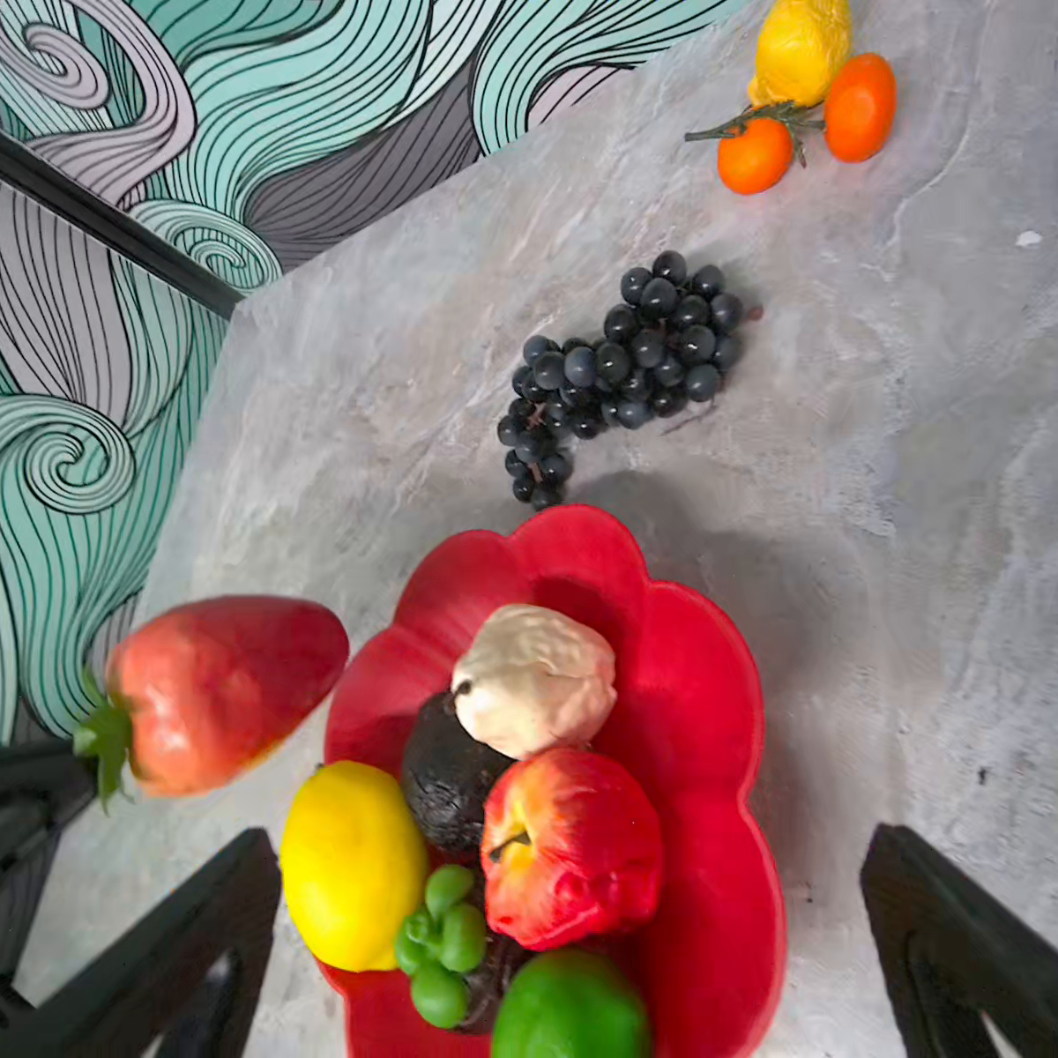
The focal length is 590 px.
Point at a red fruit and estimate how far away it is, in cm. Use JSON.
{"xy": [571, 843], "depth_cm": 21.6}
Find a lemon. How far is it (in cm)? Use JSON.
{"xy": [353, 850], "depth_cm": 26.7}
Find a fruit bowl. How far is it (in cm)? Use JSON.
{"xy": [706, 960], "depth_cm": 21.5}
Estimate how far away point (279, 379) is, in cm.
63.6
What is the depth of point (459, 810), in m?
0.269
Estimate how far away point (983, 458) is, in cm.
24.6
